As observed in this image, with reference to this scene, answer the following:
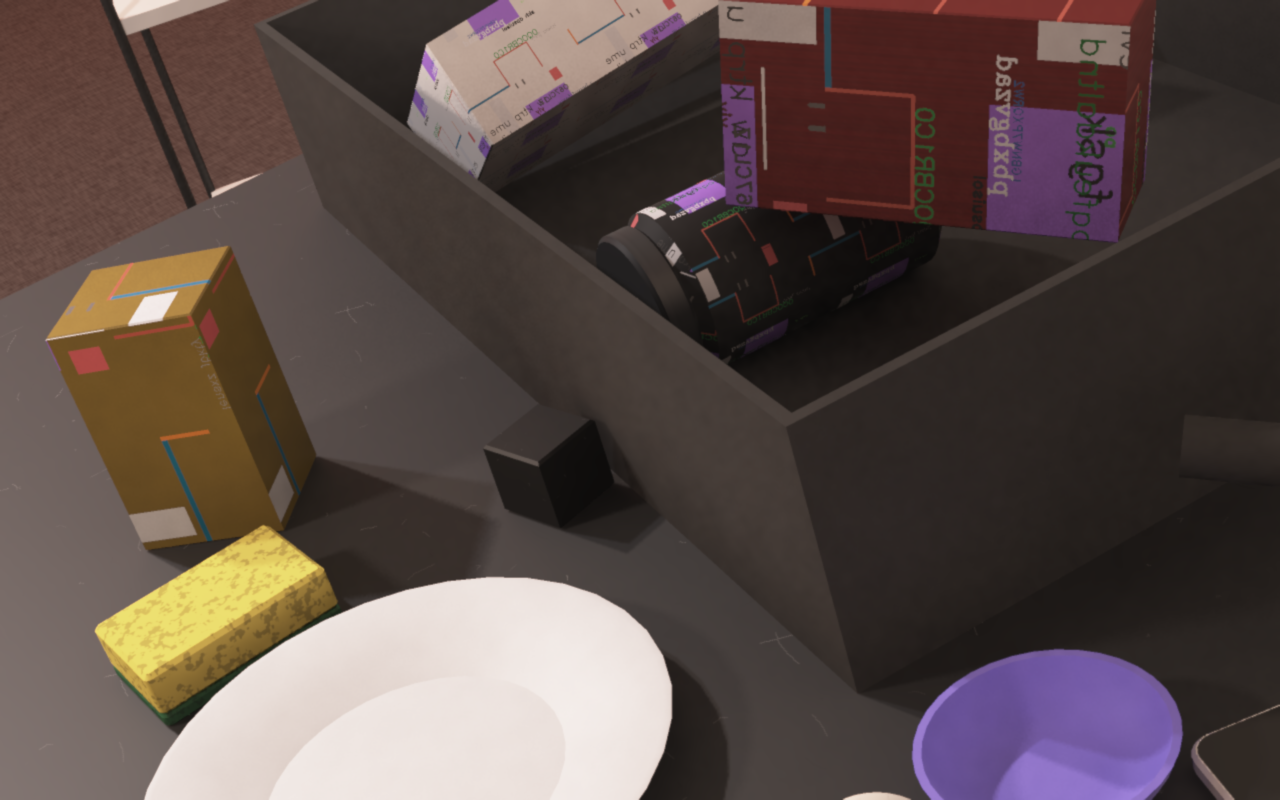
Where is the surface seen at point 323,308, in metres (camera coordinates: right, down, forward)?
(-0.172, -0.050, 1.145)

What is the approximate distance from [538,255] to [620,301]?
0.277 ft

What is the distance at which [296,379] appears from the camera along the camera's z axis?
108.5 cm

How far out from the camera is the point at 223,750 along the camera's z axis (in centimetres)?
81.8

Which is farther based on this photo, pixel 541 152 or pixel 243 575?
pixel 541 152

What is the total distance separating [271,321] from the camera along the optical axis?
114.8 cm

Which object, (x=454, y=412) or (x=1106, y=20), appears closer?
(x=1106, y=20)

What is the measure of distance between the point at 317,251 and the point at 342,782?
0.477 meters

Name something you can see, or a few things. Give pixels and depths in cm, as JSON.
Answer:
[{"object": "sponge", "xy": [216, 622], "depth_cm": 86.8}]

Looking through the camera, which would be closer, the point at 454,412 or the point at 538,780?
the point at 538,780

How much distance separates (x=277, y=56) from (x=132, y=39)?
9.160 feet

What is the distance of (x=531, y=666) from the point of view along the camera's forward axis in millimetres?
821

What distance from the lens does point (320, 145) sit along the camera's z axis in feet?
3.881

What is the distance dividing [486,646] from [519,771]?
7.4 cm

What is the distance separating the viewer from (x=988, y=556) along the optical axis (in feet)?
2.538

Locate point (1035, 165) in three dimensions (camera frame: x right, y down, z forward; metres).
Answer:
(0.161, -0.096, 0.858)

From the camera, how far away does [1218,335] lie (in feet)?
2.574

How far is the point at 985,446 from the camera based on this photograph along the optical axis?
29.62 inches
